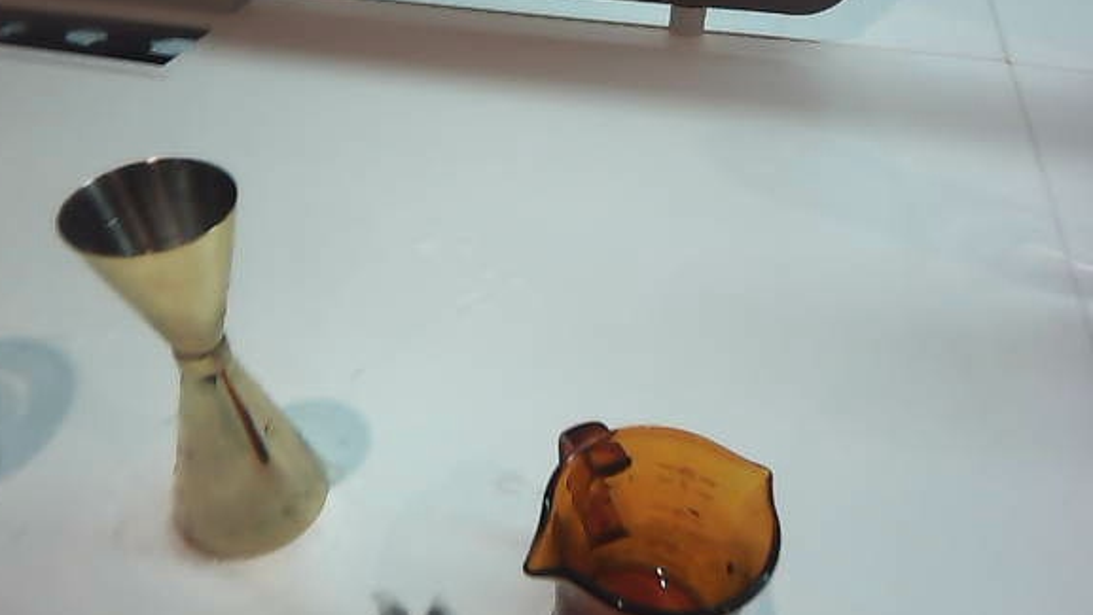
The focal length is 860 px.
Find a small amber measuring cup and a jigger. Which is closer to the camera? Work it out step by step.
Small amber measuring cup: at (658, 540), depth ≈ 25.7 cm
Jigger: at (152, 222), depth ≈ 22.0 cm
Depths: 22.0 < 25.7
Answer: jigger
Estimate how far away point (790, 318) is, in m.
0.362
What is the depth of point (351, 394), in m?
0.333
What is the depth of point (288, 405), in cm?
32.9
